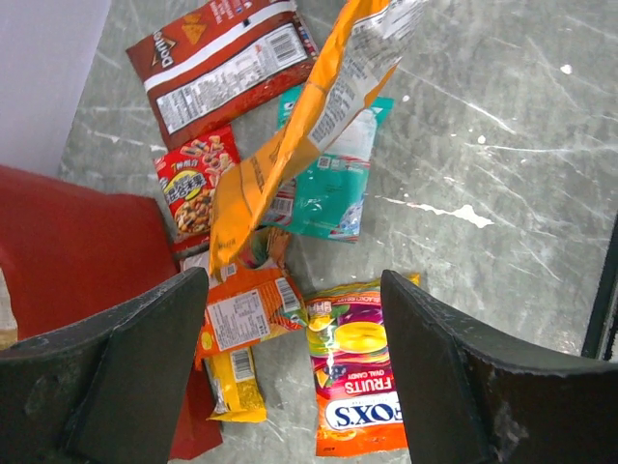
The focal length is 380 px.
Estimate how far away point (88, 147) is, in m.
0.557
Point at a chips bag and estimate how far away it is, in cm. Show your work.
Pixel: (230, 367)
Edge pixels: (224, 353), (239, 421)
Span in pixels = √((239 − 224)² + (421 − 353)²) = 70 px
True span ≈ 7.3 cm
Distance from the camera = focal length × true span ÷ span in pixels = 380 × 7.3 ÷ 70 = 39.6 cm
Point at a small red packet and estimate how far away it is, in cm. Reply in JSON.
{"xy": [189, 171], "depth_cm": 45.9}
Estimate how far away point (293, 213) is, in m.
0.418
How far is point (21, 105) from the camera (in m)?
0.510
